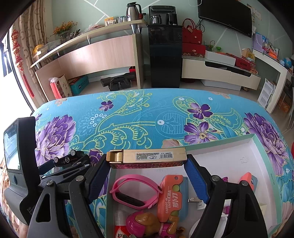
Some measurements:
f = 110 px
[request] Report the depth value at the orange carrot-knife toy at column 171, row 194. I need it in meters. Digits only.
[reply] 0.124
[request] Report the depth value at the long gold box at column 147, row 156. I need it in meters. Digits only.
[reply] 0.105
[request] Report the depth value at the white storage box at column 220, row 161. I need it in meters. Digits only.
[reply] 0.166
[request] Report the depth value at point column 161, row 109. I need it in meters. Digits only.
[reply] 0.269
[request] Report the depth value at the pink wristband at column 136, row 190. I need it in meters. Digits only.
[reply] 0.151
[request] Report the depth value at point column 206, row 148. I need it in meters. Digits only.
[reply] 0.175
